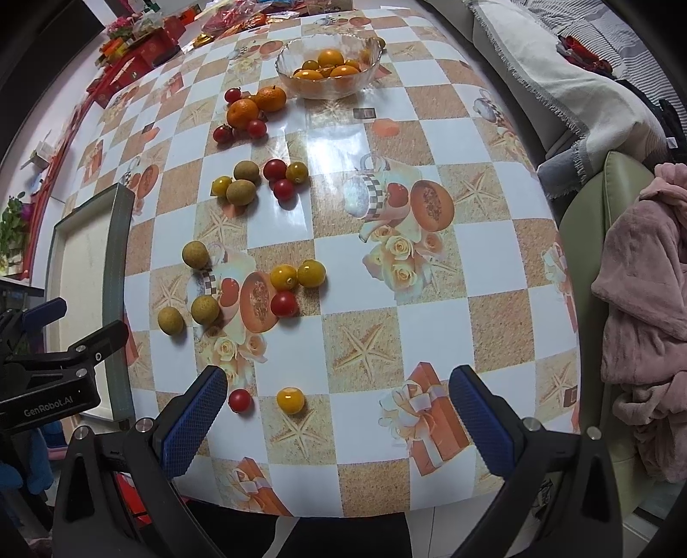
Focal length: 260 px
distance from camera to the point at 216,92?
The depth is 10.8 in.

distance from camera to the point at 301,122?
The depth is 9.8 in.

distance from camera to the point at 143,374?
The depth is 8.7 in.

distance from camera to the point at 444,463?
The depth is 7.1 in.

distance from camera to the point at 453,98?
The depth is 9.0 in.

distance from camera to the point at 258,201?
The depth is 9.3 in.

